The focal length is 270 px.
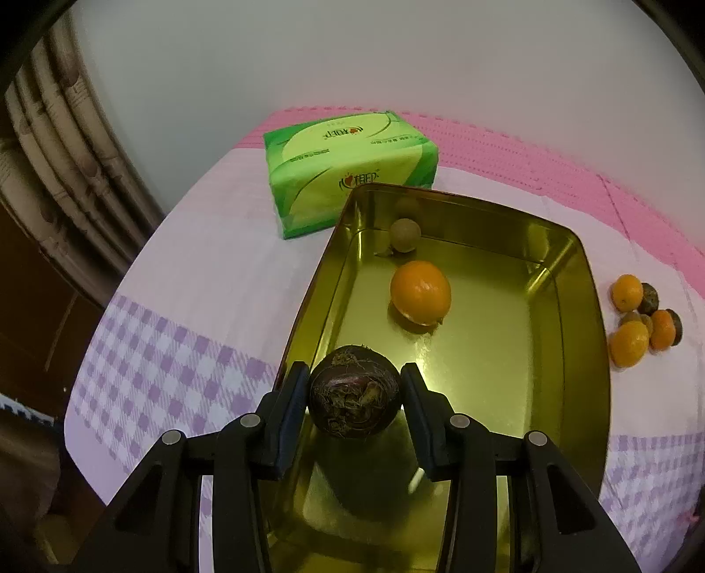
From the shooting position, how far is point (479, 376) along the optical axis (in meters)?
0.156

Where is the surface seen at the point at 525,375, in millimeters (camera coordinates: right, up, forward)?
(116, -52, 152)

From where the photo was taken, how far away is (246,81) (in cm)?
34.7

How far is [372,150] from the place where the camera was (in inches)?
7.09

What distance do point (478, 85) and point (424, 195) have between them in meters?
0.280

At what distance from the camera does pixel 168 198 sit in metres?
0.731

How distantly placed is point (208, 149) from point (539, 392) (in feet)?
2.423

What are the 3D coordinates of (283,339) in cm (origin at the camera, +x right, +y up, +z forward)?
(-4.7, -2.7, 17.6)

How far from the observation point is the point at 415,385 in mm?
95

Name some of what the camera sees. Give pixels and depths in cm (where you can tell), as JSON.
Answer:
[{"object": "gold tin", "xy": [591, 318]}, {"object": "orange", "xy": [421, 292], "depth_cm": 15.4}, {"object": "water chestnut", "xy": [355, 395]}, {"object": "small pale round fruit", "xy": [406, 235], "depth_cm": 19.0}]

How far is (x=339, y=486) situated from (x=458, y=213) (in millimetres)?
195

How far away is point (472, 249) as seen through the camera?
202mm

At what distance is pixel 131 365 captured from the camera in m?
0.169

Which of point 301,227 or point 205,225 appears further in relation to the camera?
point 205,225

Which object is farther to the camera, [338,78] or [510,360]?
[338,78]

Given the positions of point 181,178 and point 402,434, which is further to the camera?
point 181,178

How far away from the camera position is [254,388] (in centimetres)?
16.0

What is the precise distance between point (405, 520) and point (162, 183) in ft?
3.256
